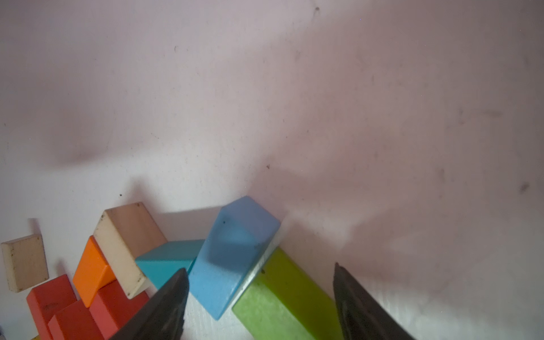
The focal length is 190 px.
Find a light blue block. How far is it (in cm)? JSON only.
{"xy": [244, 229], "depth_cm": 9.7}
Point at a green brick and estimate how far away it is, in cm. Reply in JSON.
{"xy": [284, 308], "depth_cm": 9.5}
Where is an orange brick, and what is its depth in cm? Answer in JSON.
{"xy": [93, 275], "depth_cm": 15.9}
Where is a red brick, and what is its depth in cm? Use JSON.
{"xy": [50, 296], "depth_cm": 22.2}
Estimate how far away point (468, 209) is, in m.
0.084
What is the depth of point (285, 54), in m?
0.110
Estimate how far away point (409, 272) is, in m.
0.095
